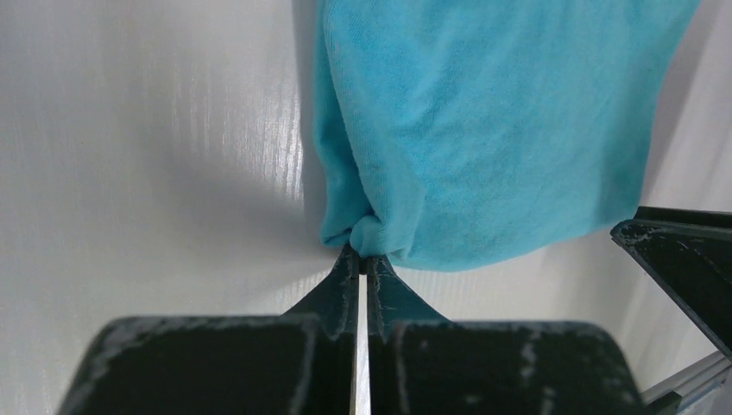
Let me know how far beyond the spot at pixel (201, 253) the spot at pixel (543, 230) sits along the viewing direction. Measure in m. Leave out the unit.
0.067

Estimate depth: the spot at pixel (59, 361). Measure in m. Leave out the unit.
0.114

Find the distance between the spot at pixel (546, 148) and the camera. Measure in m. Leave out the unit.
0.178

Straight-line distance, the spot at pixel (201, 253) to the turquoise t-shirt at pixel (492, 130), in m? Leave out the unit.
0.125

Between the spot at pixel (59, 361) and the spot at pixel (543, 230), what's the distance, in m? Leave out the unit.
0.206

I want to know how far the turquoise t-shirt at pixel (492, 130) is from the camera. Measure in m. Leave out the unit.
0.159

